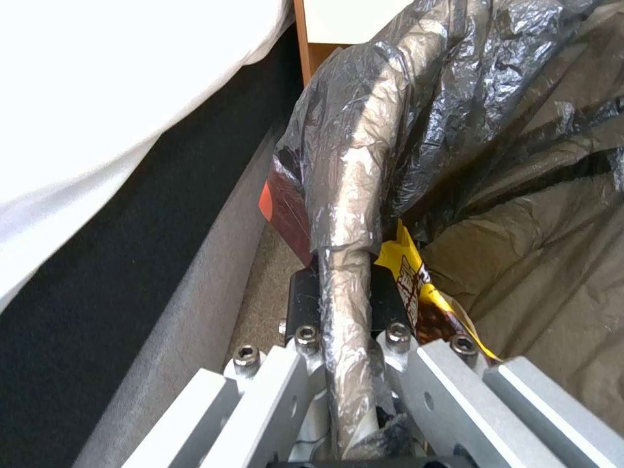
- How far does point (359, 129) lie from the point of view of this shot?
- Roughly 9.5 cm.
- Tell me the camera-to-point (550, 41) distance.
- Roughly 10.5 cm.
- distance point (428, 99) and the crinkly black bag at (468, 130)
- Roughly 2.1 cm.
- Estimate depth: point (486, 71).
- Roughly 10.8 cm.
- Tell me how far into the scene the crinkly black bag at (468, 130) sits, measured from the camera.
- Roughly 11.6 cm.
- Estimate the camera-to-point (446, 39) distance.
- Roughly 10.1 cm.
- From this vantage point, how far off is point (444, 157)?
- Roughly 12.1 cm.
